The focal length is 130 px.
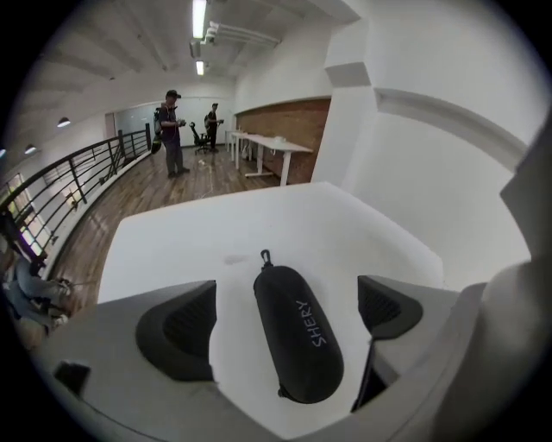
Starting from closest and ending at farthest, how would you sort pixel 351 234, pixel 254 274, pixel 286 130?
pixel 254 274
pixel 351 234
pixel 286 130

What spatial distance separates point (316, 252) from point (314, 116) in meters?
1.781

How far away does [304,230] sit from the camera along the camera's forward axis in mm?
323

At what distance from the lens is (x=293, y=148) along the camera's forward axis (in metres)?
1.433

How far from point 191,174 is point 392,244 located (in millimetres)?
2844

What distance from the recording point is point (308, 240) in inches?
11.75

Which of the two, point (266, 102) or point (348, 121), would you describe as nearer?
point (348, 121)

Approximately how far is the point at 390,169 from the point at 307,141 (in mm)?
1102

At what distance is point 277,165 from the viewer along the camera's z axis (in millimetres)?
2357

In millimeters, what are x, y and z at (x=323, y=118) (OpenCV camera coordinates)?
(508, -1169, 1267)

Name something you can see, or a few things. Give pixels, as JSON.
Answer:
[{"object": "black railing", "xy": [78, 186]}]

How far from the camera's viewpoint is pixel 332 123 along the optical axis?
3.298 feet

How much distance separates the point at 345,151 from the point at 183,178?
2507 millimetres

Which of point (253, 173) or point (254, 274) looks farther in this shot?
point (253, 173)

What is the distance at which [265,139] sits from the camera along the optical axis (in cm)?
173.2

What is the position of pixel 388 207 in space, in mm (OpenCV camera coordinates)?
(934, -91, 935)

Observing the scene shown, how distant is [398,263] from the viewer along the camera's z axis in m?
0.257

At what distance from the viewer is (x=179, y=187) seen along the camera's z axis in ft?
5.590
